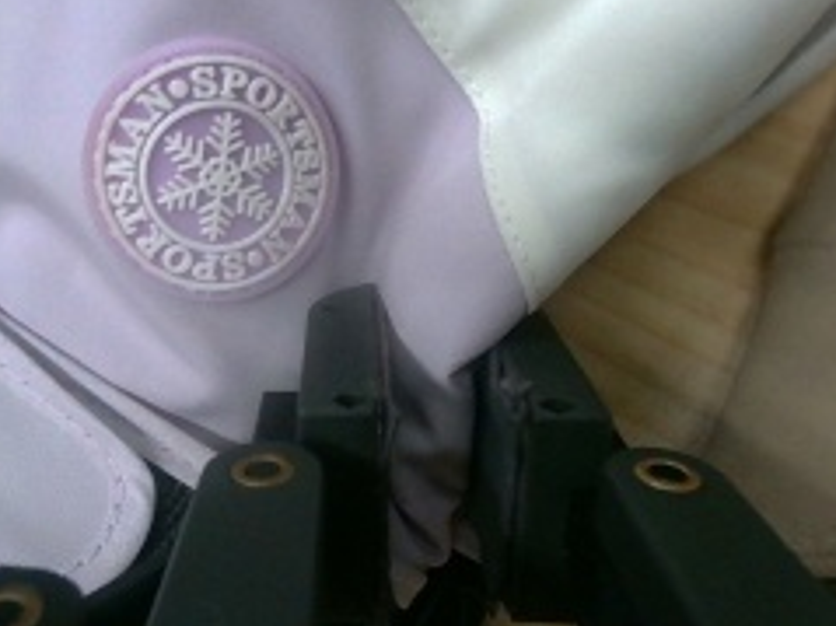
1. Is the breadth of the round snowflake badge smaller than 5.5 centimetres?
Yes
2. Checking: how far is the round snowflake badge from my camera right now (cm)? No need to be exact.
9 centimetres
